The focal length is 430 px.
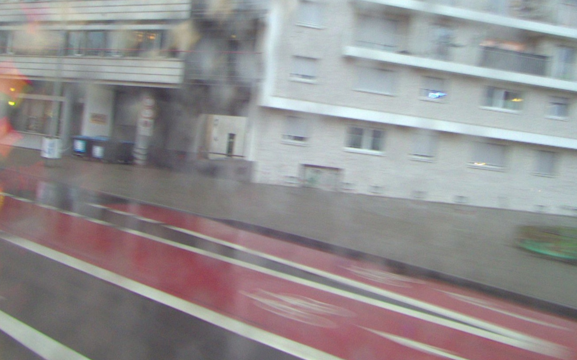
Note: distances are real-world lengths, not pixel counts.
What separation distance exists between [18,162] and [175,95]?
933 centimetres

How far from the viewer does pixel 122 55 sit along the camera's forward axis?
24.3m

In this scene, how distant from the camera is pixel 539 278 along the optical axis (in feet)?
24.3

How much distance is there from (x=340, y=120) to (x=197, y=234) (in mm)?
15664

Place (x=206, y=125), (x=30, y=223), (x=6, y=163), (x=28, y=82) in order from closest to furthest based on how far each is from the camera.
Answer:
(x=30, y=223)
(x=6, y=163)
(x=28, y=82)
(x=206, y=125)

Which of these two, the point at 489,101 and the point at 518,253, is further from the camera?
the point at 489,101

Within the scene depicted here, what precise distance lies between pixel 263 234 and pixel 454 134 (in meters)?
17.5

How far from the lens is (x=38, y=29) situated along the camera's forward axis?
26891mm

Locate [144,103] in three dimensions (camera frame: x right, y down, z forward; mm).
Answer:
(-7938, -4078, 24077)

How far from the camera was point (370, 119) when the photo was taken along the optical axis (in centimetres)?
2259

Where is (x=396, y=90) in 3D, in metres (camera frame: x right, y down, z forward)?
(5.74, -4.59, 22.89)

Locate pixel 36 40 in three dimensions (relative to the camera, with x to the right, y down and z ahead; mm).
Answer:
(-15509, -8308, 26988)

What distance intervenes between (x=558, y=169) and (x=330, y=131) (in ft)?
44.3

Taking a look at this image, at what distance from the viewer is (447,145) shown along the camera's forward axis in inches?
936

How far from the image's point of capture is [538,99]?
23.7 meters

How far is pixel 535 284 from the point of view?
6.98 m

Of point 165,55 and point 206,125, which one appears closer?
point 165,55

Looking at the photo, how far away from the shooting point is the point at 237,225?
34.2ft

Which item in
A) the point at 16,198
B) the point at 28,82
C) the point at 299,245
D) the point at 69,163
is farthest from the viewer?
the point at 28,82

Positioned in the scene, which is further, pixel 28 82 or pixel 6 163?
pixel 28 82

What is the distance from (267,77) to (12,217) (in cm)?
1542

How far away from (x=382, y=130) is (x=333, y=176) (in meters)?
3.71

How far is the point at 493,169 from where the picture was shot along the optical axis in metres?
24.1
